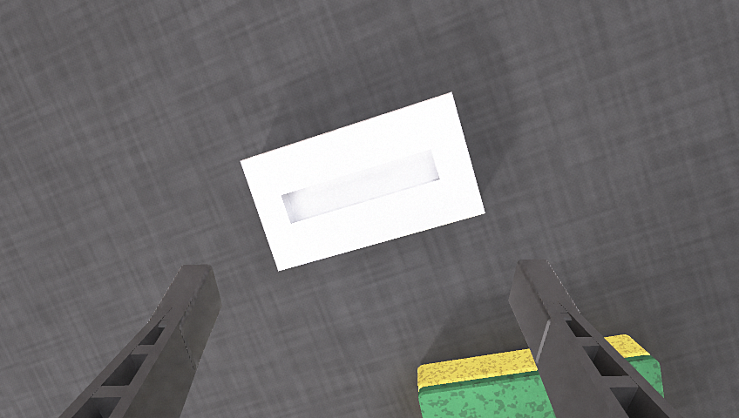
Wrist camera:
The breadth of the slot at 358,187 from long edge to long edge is 14 millimeters.
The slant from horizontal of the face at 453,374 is 89 deg.
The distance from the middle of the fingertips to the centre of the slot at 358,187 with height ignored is 24 millimeters.
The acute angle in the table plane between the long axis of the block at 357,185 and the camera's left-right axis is 17 deg.
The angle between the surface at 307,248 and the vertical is 90 deg.
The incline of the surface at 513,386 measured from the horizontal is 1 deg.
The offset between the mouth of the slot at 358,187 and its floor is 9 millimeters.
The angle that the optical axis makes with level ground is 79 deg.
